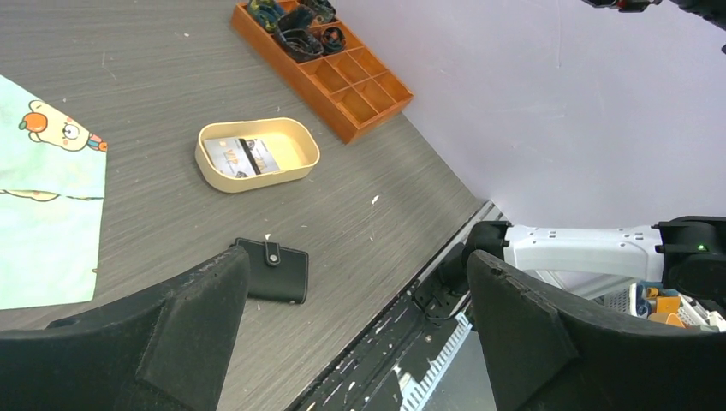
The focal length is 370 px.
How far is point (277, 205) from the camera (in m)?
0.575
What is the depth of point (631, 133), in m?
0.688
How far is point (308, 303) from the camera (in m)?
0.515
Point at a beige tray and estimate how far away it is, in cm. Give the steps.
Location: (286, 136)
Edges: (196, 160), (318, 149)
Apparent span = √((318 − 196)² + (160 − 149)²) = 122 px
Actual span ≈ 19.4 cm
Depth = focal length × actual span ÷ apparent span = 370 × 19.4 ÷ 122 = 58.8 cm
